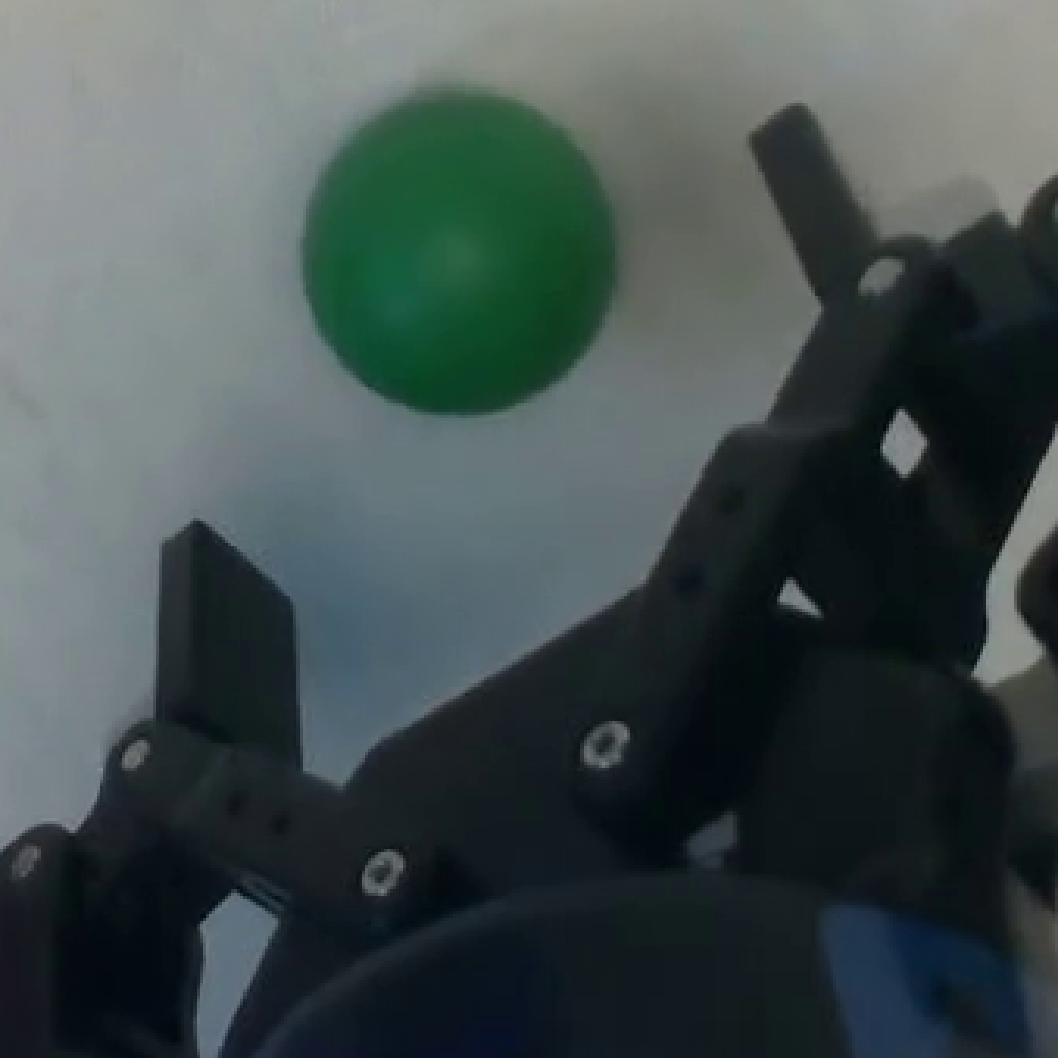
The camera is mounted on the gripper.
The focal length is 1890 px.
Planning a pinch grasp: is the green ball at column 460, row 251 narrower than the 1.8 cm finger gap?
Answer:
no
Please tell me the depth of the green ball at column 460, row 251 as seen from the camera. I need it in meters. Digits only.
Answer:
0.249
